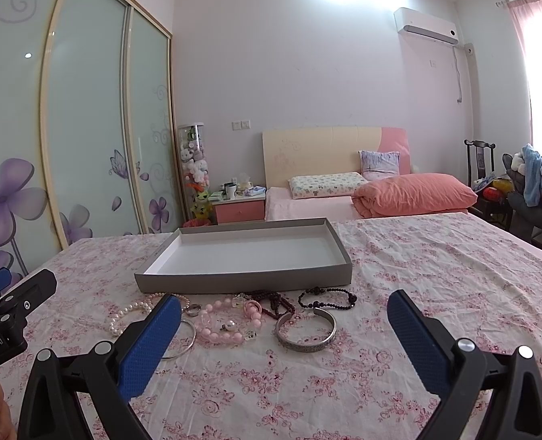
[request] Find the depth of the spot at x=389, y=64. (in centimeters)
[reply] 203.3
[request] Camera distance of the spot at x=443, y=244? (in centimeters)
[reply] 39.0
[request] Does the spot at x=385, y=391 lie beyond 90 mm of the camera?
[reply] Yep
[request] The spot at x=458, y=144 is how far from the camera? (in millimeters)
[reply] 2258
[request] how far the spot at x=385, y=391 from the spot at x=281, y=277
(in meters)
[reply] 0.199
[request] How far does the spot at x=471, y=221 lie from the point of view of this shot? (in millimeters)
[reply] 487
